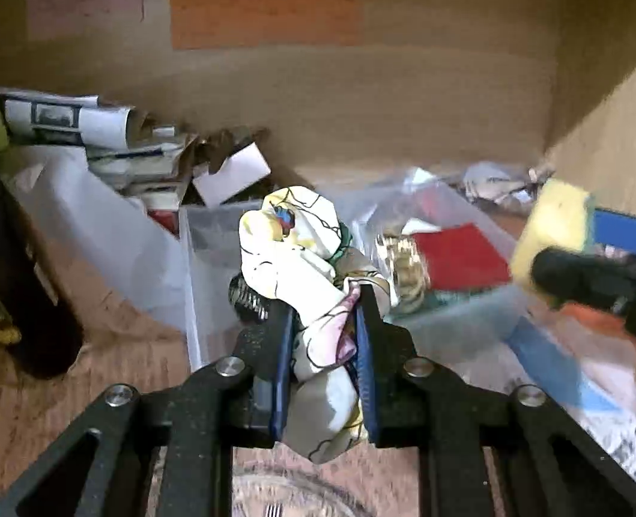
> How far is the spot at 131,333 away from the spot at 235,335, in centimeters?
8.3 cm.
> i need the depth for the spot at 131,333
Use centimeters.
25.8 cm.
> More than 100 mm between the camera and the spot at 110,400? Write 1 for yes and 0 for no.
0
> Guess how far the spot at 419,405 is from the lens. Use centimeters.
7.8 cm.
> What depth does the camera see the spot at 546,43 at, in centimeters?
37.6 cm.
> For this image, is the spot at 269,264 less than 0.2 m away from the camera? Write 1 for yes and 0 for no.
1
